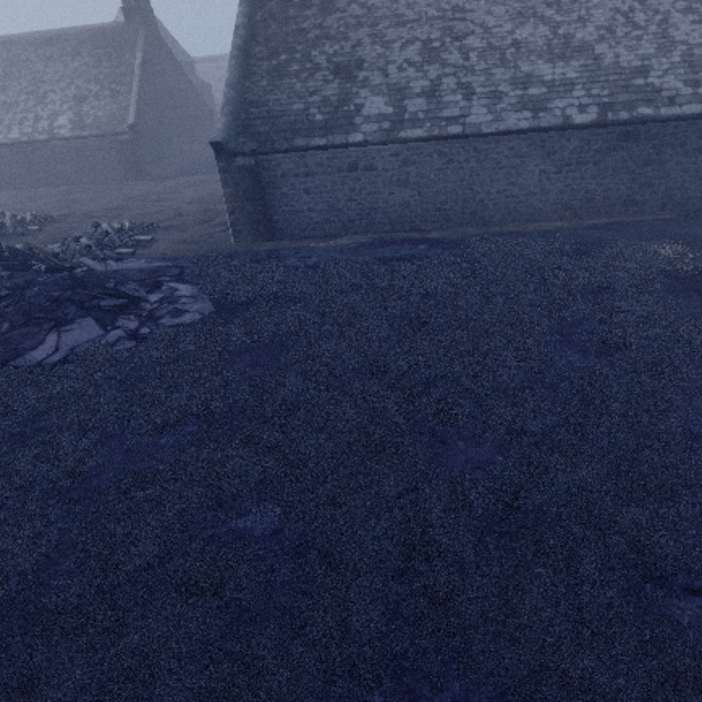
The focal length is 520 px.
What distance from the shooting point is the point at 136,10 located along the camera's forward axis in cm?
3490

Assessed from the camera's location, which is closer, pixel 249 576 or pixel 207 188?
pixel 249 576

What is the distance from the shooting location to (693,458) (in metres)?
6.19

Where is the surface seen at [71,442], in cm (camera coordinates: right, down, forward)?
(-408, 135, 770)

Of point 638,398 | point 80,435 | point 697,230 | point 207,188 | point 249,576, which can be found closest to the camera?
point 249,576

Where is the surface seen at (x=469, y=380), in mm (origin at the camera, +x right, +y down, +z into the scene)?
(1893, 483, 8112)

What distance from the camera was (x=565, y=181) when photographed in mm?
16235

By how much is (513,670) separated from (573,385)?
4.61 metres

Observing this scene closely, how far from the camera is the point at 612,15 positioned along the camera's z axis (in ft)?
53.7

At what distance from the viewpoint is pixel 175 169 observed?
37908mm

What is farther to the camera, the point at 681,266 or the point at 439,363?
the point at 681,266

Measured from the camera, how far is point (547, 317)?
10.1m

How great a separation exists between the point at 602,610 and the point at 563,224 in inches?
568

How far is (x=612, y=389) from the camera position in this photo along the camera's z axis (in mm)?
7612

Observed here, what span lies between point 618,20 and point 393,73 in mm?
7140

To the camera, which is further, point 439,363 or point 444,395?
point 439,363

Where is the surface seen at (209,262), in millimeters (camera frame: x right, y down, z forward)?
(-4123, -2561, 15457)

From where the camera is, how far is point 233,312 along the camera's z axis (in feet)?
41.0

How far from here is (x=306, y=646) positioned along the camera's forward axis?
14.5ft

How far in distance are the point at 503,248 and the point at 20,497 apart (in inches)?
444

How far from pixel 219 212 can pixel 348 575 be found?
2050 centimetres

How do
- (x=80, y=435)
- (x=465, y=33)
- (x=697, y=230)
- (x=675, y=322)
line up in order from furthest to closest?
(x=465, y=33) > (x=697, y=230) > (x=675, y=322) > (x=80, y=435)

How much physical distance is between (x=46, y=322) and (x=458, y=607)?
11.1 m
